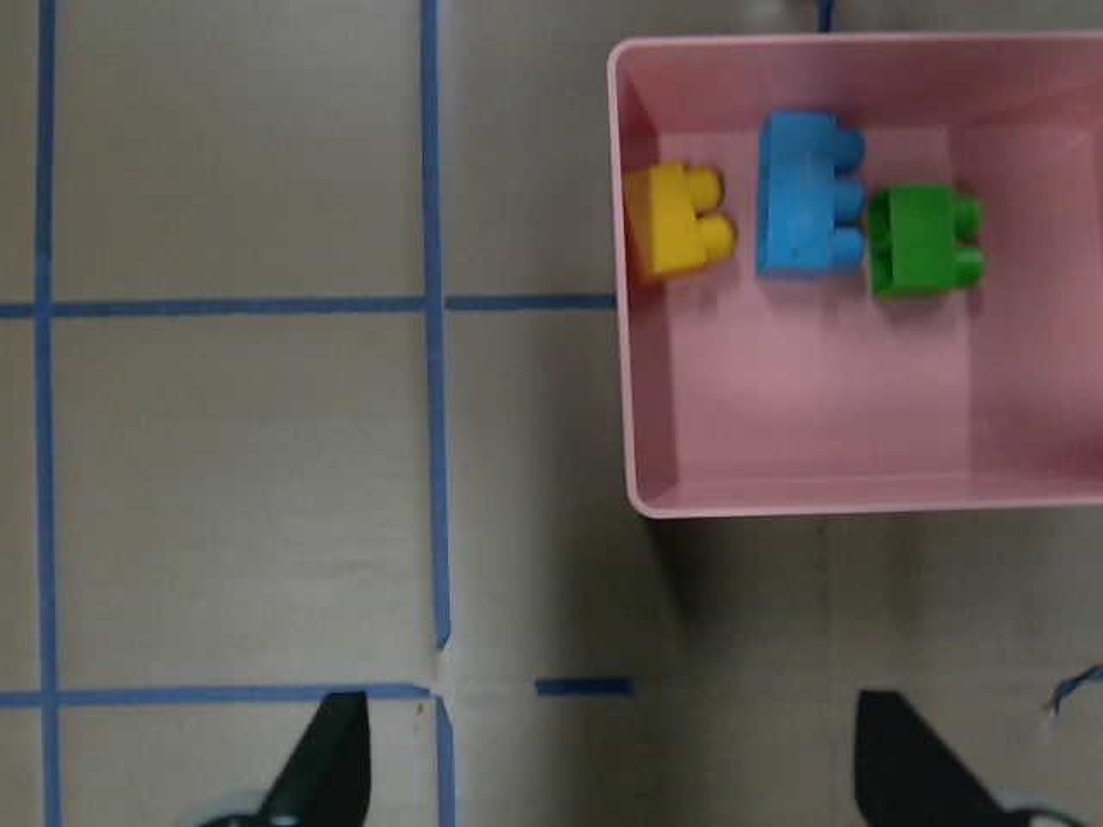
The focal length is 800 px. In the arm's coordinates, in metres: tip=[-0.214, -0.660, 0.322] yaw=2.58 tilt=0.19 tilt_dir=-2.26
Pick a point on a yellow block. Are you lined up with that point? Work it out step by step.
Yellow block: pixel (679, 240)
Spot straight below the gripper: (569, 550)
Offset right in the image: about 0.066 m
Offset up in the image: about 0.179 m
Image right, in the arm's axes = (cos(yaw), sin(yaw)) = (cos(2.58), sin(2.58)) = (-0.846, 0.533)
Image up, in the arm's axes = (-sin(yaw), cos(yaw)) = (-0.533, -0.846)
Move = offset right * image right + offset up * image up = 0.066 * (-0.846, 0.533) + 0.179 * (-0.533, -0.846) = (-0.151, -0.116) m
Target = tip + move = (-0.214, -0.660) + (-0.151, -0.116) = (-0.365, -0.776) m
Distance to move = sqrt((-0.151)^2 + (-0.116)^2) = 0.190 m
Lined up (within 0.02 m)? 0.190 >= 0.02, so no
